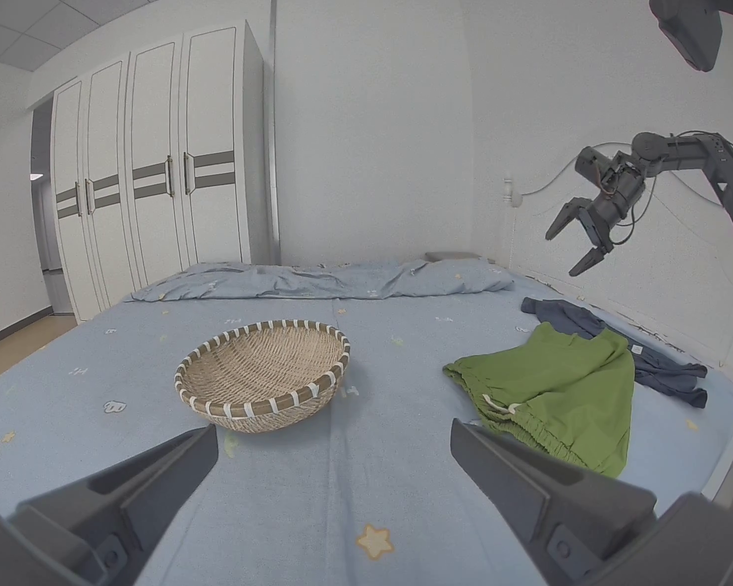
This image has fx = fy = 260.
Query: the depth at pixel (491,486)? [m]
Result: 0.067m
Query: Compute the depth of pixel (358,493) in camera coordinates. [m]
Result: 0.240m
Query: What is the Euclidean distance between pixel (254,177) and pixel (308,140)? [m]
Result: 0.539m
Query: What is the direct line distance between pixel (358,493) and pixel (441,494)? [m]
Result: 0.095m
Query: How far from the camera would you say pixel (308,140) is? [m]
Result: 1.665m
